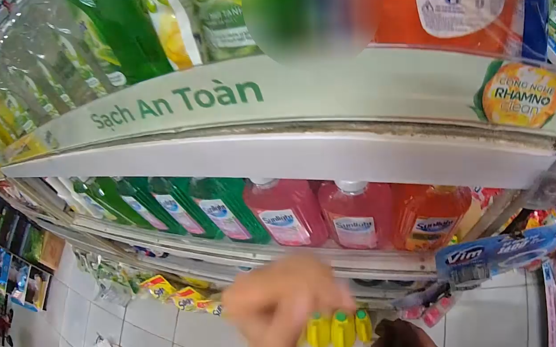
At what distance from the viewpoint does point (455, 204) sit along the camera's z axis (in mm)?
282

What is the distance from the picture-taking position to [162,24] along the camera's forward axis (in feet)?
0.537

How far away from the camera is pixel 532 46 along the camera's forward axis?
92mm

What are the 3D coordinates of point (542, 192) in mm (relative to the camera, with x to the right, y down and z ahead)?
(195, 10, 133)

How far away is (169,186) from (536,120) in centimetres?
48.7

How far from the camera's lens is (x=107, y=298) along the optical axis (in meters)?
1.395

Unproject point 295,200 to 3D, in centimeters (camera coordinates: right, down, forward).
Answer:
(2.3, 3.6, 36.1)

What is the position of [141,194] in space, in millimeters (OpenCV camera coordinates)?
(-271, 36, 491)

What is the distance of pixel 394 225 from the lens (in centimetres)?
38.0

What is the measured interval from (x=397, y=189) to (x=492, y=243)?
148 millimetres

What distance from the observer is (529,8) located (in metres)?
0.088

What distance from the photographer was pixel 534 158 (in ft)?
0.412

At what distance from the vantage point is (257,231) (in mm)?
513

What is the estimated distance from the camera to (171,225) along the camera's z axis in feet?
1.906
